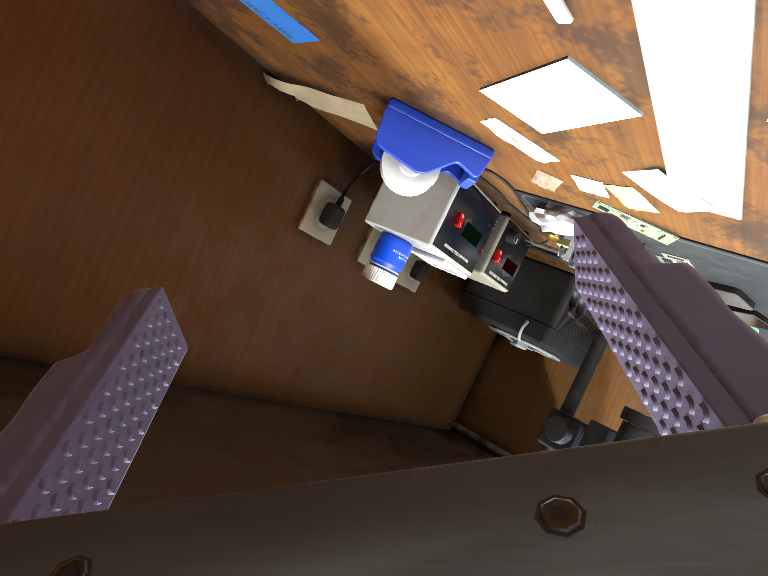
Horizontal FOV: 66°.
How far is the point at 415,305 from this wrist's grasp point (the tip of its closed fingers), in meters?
1.10

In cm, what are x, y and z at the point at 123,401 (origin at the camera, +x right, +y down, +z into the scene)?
(-5.5, 2.4, 12.6)

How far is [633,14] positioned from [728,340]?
0.30 meters

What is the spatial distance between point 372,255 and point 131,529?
763mm

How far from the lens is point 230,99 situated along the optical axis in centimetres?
74.7

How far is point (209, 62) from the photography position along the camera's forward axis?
708mm

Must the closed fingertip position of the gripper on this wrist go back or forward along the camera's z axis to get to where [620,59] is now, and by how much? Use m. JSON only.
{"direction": "forward", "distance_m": 0.226}

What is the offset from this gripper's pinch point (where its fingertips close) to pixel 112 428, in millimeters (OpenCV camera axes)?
(-51, 29, -34)

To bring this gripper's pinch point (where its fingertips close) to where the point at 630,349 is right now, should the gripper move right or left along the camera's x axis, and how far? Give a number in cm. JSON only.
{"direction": "right", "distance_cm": 5.2}

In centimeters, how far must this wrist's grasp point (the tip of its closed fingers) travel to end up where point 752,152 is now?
37.9

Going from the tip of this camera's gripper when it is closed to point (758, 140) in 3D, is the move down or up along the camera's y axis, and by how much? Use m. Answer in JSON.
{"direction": "up", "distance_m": 0.098}

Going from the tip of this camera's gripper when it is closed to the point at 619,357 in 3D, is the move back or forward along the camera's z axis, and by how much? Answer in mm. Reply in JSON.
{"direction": "back", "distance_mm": 29}

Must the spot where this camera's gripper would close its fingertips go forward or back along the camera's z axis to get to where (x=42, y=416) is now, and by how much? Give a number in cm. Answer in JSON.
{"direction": "back", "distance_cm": 4.3}

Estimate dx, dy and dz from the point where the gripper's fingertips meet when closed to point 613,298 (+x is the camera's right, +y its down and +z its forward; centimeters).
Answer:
(5.0, 0.3, -3.4)

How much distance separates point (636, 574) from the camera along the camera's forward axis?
0.05 metres

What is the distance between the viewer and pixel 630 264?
118mm

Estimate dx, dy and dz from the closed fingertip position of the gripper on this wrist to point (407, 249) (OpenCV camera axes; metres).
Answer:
(0.036, -0.053, 0.669)

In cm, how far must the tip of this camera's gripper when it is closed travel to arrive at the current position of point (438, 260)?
68.2

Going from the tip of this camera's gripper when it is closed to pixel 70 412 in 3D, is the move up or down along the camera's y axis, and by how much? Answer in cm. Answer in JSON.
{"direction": "down", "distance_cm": 2.4}

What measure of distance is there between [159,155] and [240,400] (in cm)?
40.2
